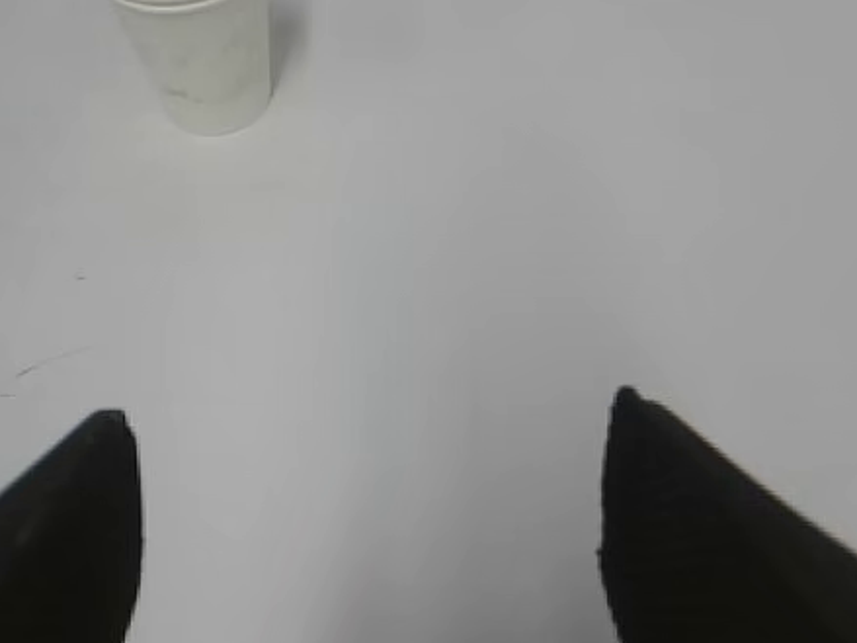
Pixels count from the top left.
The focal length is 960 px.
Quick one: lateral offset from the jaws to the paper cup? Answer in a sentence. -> The arm's lateral step to align the jaws with the paper cup is 65 millimetres to the left.
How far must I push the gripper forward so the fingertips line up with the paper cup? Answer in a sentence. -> To be level with the paper cup, the gripper must still advance 283 millimetres.
